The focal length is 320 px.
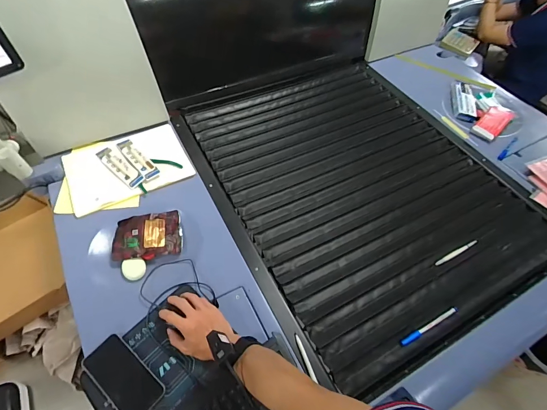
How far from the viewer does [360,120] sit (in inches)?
41.69

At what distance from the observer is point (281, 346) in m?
0.634

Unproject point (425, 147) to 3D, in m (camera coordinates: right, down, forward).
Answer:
(0.483, -0.184, 1.014)

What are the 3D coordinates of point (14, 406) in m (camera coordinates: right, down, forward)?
(-0.622, 0.485, 0.768)

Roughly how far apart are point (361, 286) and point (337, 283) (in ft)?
0.199

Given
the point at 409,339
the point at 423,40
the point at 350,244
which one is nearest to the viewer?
the point at 409,339

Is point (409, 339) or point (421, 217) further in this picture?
point (421, 217)

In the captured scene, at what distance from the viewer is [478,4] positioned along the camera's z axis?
178.2 centimetres

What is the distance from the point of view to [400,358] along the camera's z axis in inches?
25.69

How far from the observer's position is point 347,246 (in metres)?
0.777

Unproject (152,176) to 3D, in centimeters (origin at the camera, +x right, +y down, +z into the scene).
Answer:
(-33.1, -7.8, 87.3)

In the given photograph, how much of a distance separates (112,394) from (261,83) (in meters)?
1.007

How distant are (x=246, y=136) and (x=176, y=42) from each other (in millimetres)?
615

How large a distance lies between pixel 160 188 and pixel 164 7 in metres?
0.815

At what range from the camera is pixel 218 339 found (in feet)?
1.702

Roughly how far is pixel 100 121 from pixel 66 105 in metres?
0.089

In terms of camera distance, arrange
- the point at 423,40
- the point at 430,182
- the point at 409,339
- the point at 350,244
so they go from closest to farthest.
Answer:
the point at 409,339, the point at 350,244, the point at 430,182, the point at 423,40

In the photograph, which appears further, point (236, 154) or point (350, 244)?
point (236, 154)

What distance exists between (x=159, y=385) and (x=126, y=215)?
424 mm

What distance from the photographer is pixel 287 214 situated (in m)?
0.847

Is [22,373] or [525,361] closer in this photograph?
[22,373]

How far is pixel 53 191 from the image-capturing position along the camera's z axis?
0.875 meters

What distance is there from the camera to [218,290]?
2.306ft
